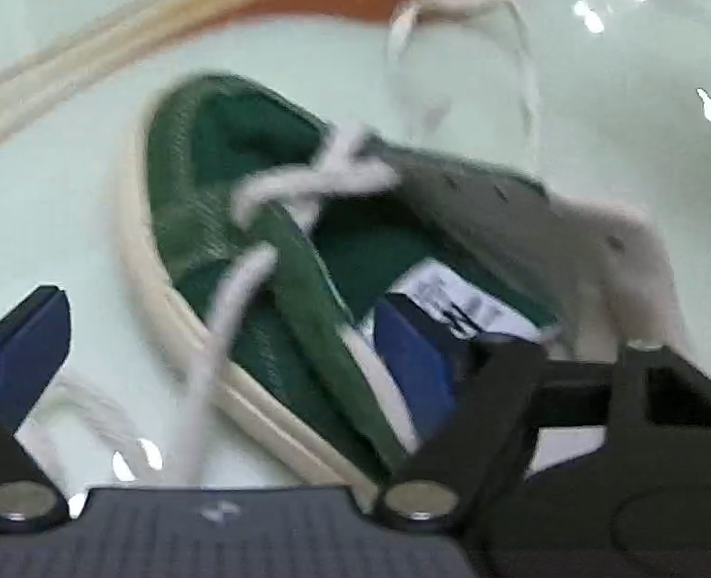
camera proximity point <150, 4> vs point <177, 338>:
point <177, 338>
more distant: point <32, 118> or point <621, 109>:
point <621, 109>
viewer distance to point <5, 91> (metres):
0.292
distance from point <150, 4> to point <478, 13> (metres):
0.202
